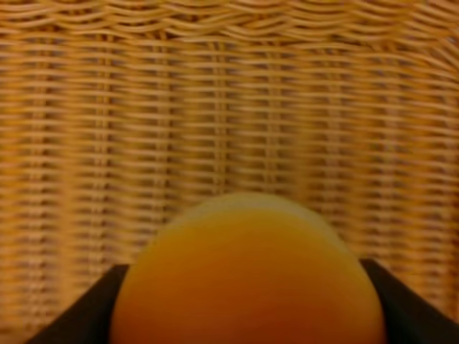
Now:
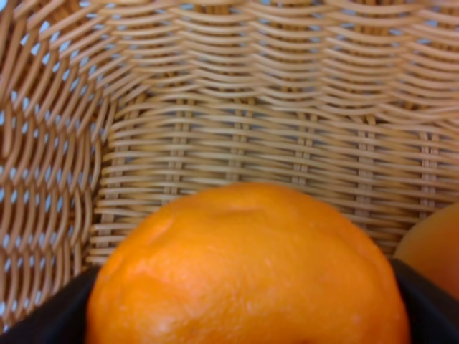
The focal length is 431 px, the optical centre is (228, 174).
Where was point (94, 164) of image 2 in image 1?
out of view
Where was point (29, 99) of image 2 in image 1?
out of view
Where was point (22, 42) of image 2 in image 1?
out of view
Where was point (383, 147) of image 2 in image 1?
[179, 62]
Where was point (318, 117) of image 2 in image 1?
[117, 39]
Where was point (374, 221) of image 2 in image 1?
[175, 130]
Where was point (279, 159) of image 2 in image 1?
[85, 83]
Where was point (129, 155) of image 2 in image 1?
out of view
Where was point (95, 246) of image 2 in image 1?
out of view
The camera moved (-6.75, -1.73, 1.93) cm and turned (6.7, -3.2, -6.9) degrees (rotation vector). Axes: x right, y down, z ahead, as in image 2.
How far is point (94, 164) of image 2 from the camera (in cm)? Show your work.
In image 1: out of view, so can't triangulate
Depth ≈ 17.7 cm
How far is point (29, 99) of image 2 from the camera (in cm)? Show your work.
In image 1: out of view, so can't triangulate
Depth ≈ 15.0 cm
